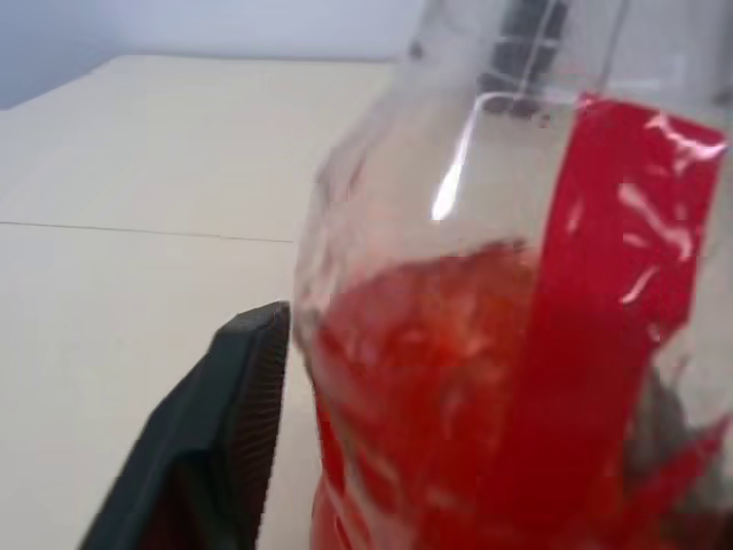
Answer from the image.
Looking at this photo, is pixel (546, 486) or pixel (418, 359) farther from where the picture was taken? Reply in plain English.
Comparing pixel (418, 359) and pixel (546, 486), the more distant object is pixel (418, 359).

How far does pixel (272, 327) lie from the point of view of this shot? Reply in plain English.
The camera sees pixel (272, 327) at a depth of 0.082 metres.

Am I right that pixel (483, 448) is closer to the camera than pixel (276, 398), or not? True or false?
False.

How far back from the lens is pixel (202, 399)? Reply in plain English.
The camera is separated from pixel (202, 399) by 0.065 metres.

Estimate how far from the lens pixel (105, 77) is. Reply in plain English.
The range from the camera to pixel (105, 77) is 0.513 metres.

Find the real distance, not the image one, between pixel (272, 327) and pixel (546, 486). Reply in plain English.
Going straight from pixel (272, 327) to pixel (546, 486) covers 0.083 metres.

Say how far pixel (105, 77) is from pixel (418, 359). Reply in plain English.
The real-world distance between pixel (105, 77) and pixel (418, 359) is approximately 0.540 metres.

